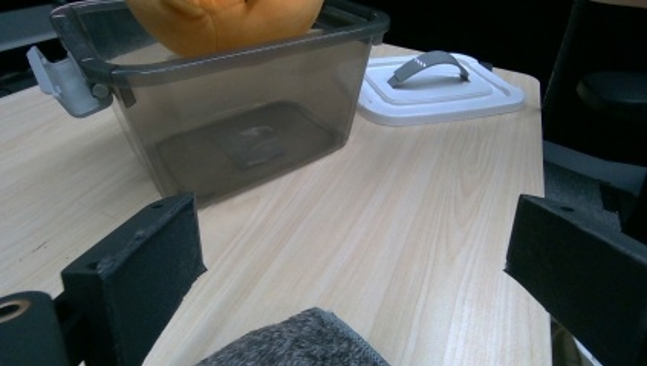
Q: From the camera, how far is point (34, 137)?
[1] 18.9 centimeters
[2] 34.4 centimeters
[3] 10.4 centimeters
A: [2]
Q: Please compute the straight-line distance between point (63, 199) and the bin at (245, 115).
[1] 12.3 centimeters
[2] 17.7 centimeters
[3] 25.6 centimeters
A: [2]
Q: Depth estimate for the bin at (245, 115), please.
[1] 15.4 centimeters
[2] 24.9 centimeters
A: [2]
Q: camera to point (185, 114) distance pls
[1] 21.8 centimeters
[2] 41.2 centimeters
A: [1]
